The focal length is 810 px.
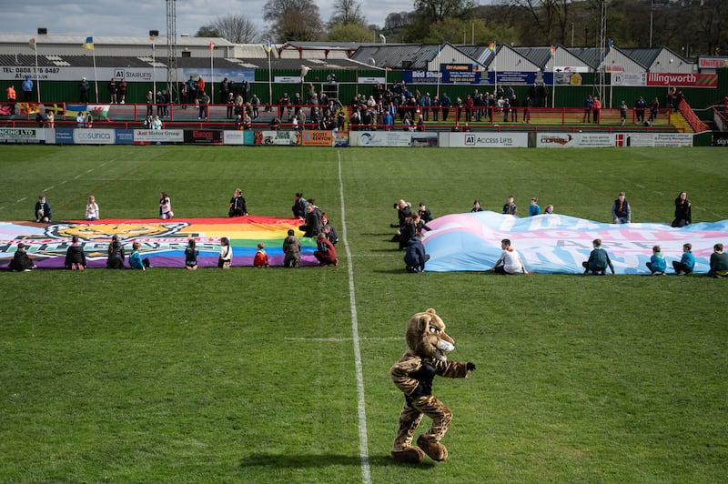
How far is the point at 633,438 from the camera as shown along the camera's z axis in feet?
36.4

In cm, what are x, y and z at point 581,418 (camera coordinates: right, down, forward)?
(312, 253, 1173)

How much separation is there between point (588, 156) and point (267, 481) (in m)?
39.6

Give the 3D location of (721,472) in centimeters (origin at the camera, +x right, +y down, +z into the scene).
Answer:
(442, 285, 1007)

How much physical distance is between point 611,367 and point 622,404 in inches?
66.4

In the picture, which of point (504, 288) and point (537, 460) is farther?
point (504, 288)

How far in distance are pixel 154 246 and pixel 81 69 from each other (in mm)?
44761

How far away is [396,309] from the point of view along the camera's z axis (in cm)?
1747

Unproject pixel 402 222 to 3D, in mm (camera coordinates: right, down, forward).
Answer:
(1208, -611, 25453)

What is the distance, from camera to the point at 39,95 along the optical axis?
5966 cm

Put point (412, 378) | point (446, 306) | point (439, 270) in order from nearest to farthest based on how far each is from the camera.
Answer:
point (412, 378)
point (446, 306)
point (439, 270)

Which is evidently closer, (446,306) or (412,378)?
(412,378)

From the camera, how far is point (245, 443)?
10.9m

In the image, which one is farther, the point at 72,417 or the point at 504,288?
the point at 504,288

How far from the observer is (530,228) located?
24.3 metres

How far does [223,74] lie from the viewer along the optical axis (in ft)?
208

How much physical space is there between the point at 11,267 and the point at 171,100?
37.2 m

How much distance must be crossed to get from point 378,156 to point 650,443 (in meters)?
35.7

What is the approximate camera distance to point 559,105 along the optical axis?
66000mm

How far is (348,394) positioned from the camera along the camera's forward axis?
12.6 m

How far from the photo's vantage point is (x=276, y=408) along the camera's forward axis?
12.1 m

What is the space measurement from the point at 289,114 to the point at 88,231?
97.4 ft

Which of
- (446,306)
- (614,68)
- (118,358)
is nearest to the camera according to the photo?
(118,358)
